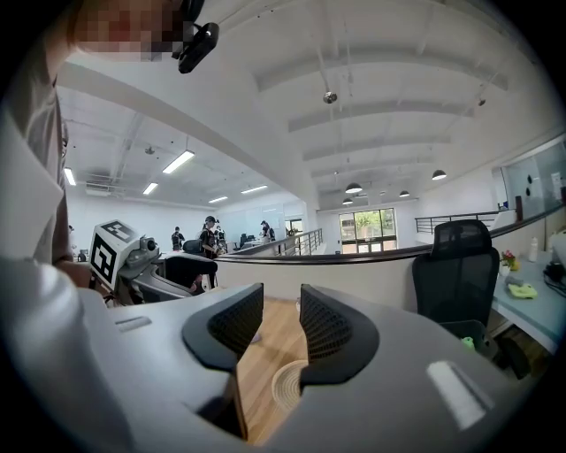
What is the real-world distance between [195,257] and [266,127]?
2631mm

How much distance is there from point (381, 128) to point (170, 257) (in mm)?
4953

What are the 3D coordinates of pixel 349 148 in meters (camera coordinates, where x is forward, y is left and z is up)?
(3.831, -2.257, 2.467)

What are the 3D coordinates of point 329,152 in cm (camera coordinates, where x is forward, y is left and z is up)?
(411.6, -162.3, 238.0)

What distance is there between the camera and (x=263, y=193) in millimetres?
6341

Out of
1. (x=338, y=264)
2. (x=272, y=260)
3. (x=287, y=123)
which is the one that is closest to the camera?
(x=338, y=264)

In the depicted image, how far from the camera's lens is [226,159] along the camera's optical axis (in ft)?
13.306

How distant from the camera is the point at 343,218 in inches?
263.44

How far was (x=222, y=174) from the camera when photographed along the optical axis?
16.545 feet

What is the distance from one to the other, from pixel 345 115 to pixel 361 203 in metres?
4.831

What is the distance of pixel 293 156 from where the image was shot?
3580mm

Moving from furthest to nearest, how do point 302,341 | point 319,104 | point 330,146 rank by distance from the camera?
point 330,146 → point 319,104 → point 302,341

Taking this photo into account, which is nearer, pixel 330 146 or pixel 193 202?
pixel 330 146

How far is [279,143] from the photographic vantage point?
8.727 feet

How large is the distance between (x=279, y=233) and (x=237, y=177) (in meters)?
3.117

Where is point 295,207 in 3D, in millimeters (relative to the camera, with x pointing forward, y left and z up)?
(5943, -632, 677)

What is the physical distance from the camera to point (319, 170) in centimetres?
532.4

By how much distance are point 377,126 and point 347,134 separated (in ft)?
3.025

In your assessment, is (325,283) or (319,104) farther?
(319,104)

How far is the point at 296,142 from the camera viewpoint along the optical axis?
3.634 metres

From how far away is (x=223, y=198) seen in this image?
6.661 meters

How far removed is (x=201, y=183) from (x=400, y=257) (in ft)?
22.621

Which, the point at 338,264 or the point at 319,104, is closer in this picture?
the point at 338,264
